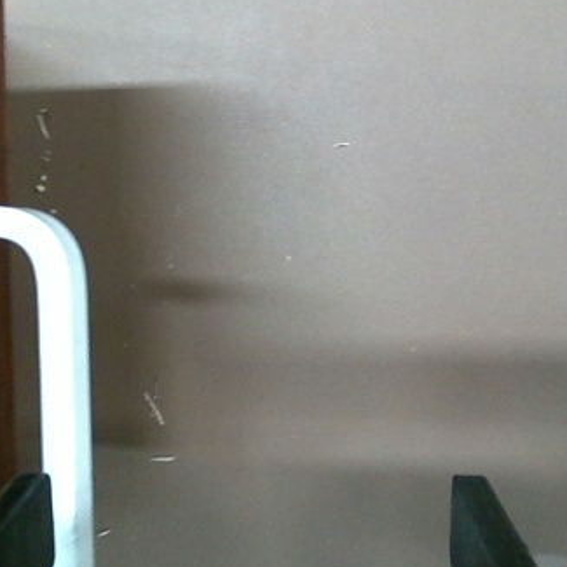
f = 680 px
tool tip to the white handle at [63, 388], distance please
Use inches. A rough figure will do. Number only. 2
